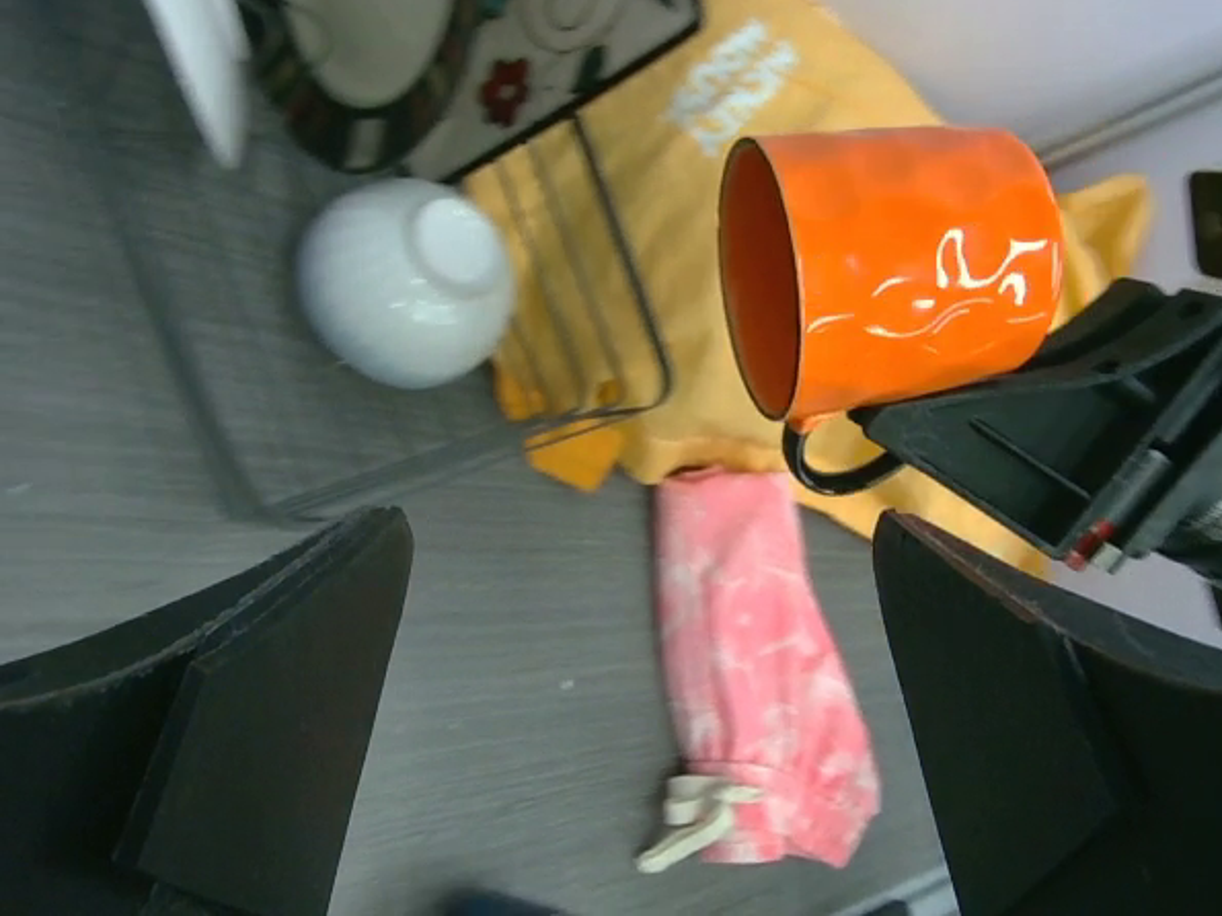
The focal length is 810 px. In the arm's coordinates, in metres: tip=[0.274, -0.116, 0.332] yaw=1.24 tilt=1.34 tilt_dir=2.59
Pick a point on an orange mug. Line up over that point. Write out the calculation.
Orange mug: pixel (892, 257)
Where the gripper would land: (161, 654)
Gap right in the image ≈ 0.081 m
Gap up in the image ≈ 0.088 m
Image right, in the arm's axes = (cos(yaw), sin(yaw)) = (cos(1.24), sin(1.24)) = (0.325, 0.946)
Image up, in the arm's axes = (-sin(yaw), cos(yaw)) = (-0.946, 0.325)
Move = gap right × image right + gap up × image up = 0.081 × (0.325, 0.946) + 0.088 × (-0.946, 0.325) = (-0.057, 0.105) m
Goal = tip + move = (0.274, -0.116) + (-0.057, 0.105) = (0.217, -0.011) m
Distance to move = √((-0.057)² + 0.105²) = 0.119 m
Lined up before the move (within 0.02 m)? 0.119 ≥ 0.02, so no
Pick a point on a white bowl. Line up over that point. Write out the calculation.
White bowl: pixel (403, 268)
Where the gripper would land: (161, 654)
Gap right in the image ≈ 0.053 m
Gap up in the image ≈ 0.188 m
Image right, in the arm's axes = (cos(yaw), sin(yaw)) = (cos(1.24), sin(1.24)) = (0.325, 0.946)
Image up, in the arm's axes = (-sin(yaw), cos(yaw)) = (-0.946, 0.325)
Move = gap right × image right + gap up × image up = 0.053 × (0.325, 0.946) + 0.188 × (-0.946, 0.325) = (-0.161, 0.111) m
Goal = tip + move = (0.274, -0.116) + (-0.161, 0.111) = (0.113, -0.005) m
Distance to move = √((-0.161)² + 0.111²) = 0.196 m
Lined up before the move (within 0.02 m)? 0.196 ≥ 0.02, so no
